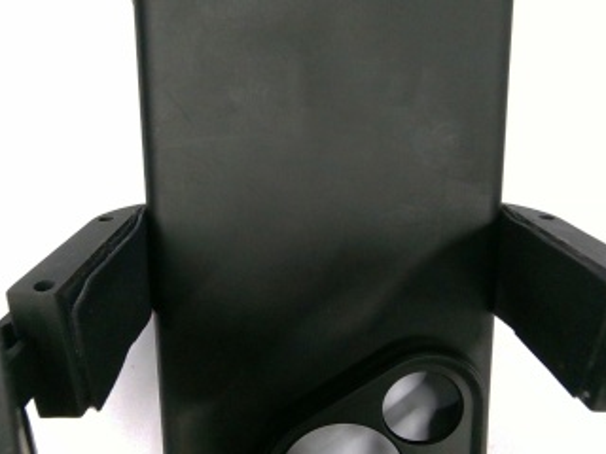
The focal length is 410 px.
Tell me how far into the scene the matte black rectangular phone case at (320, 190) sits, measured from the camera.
The matte black rectangular phone case at (320, 190) is at a depth of 82 mm.

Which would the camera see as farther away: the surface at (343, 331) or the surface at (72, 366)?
Seen from the camera, of the surface at (343, 331) and the surface at (72, 366) the further one is the surface at (343, 331).

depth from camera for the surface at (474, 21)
The picture puts the surface at (474, 21) at a depth of 78 mm.

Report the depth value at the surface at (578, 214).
The surface at (578, 214) lies at roughly 100 mm from the camera.

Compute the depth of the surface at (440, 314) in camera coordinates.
The surface at (440, 314) sits 87 mm from the camera.

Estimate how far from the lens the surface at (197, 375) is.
Measured from the camera, the surface at (197, 375) is 87 mm away.

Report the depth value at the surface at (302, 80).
The camera is separated from the surface at (302, 80) by 78 mm.

